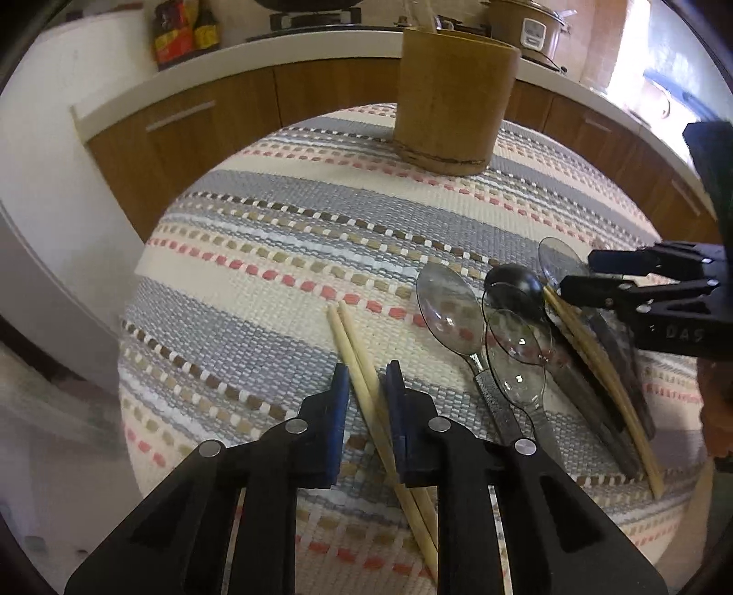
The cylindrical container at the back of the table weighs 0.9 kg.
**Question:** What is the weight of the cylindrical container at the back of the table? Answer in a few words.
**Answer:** 0.9 kg

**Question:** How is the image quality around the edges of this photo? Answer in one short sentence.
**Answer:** The corners are dark and the edges look a bit soft and distorted.

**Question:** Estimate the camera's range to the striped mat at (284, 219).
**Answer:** 185 millimeters.

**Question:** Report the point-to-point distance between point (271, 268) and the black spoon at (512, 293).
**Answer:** 147 millimeters.

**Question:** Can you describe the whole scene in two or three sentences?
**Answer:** A gripper with black fingers reaches over a table in a kitchen, where spoons and thin wooden sticks lie on a patterned woven cloth. A second black gripper comes in from the right. Behind the table there is a curved counter with wooden cabinets and some kitchen items on top.

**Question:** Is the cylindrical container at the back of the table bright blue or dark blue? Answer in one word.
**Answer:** Brown

